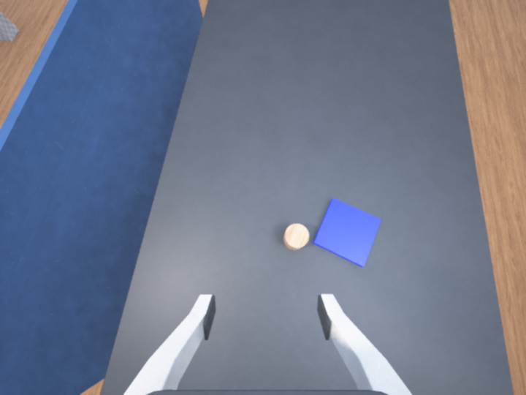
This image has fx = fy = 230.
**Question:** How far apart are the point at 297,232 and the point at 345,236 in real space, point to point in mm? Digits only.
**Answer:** 102

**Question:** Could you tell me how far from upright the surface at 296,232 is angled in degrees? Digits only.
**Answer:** 90

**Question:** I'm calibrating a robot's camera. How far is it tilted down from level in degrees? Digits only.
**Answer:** 72

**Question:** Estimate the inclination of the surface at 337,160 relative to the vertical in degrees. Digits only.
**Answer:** 90

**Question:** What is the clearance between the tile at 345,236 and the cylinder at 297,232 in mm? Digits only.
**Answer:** 16

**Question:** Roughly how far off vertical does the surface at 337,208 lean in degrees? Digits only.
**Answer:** 90

